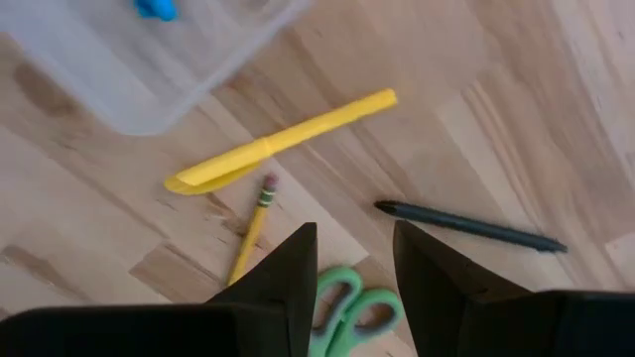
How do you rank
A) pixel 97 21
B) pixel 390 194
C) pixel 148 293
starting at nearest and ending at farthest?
pixel 97 21
pixel 390 194
pixel 148 293

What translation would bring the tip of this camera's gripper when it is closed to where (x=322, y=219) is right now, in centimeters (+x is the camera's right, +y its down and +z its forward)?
(-1.1, 0.8, 10.1)

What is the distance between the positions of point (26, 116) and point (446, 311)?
0.735 feet

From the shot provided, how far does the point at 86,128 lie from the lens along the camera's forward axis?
0.582 feet

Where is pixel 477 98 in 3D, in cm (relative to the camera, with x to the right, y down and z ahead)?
(8.9, -4.6, 18.4)

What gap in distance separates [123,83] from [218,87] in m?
0.050

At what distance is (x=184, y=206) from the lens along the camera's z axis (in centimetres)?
20.1

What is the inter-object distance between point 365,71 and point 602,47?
133 millimetres

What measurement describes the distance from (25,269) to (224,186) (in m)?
0.150

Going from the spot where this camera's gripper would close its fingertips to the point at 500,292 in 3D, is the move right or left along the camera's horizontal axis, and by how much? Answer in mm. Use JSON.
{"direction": "right", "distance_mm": 22}

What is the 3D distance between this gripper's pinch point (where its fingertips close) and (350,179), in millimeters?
93

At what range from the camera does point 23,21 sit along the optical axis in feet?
0.508

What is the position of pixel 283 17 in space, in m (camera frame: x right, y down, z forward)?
(-0.020, -0.081, 0.160)

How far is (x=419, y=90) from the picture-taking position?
18.0 cm

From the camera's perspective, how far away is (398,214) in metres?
0.204

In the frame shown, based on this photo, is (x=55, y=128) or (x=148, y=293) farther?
(x=148, y=293)

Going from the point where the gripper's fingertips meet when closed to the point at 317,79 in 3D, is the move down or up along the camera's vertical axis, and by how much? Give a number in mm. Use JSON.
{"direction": "up", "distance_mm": 72}

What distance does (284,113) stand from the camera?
181 millimetres

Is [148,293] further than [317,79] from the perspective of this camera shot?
Yes

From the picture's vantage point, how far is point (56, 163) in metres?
0.184

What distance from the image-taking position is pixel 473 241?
224mm

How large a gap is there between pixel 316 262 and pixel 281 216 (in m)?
0.119

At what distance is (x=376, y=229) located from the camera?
8.50 inches

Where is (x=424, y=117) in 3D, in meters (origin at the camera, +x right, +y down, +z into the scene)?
(0.059, -0.036, 0.186)

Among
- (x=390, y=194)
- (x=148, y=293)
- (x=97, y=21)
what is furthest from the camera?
(x=148, y=293)

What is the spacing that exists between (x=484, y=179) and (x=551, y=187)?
0.048 meters
